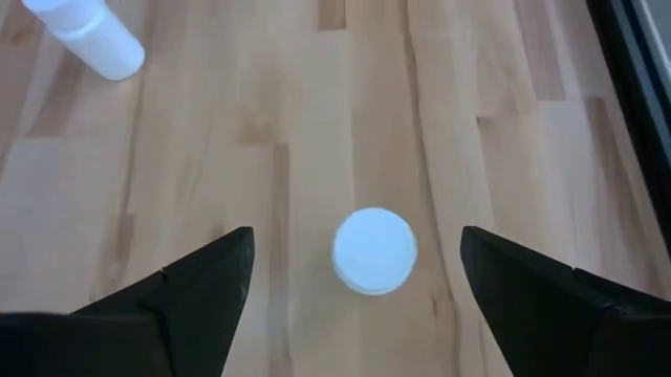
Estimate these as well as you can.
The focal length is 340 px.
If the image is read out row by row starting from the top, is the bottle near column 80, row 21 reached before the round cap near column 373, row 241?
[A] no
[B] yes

[B]

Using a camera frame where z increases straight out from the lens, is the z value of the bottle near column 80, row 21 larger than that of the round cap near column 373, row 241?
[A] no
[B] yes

[B]

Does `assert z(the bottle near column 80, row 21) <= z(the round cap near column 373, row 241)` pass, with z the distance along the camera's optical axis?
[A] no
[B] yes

[A]

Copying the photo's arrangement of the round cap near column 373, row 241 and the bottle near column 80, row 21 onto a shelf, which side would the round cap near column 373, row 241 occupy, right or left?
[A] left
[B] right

[B]

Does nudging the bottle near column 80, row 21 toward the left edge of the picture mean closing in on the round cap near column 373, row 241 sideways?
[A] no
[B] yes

[A]

